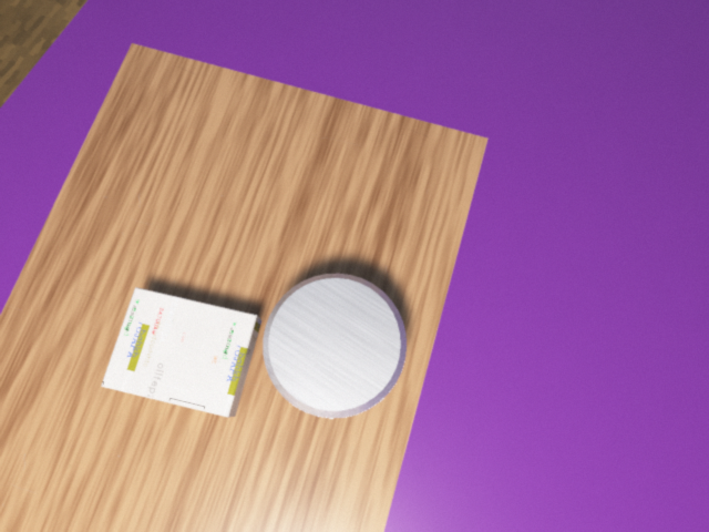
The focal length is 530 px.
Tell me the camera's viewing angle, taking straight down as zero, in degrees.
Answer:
15 deg
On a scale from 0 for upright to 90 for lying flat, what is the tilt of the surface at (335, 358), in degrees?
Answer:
90 deg
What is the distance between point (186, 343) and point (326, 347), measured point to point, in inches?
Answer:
3 in
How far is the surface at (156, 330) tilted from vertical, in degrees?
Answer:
90 deg
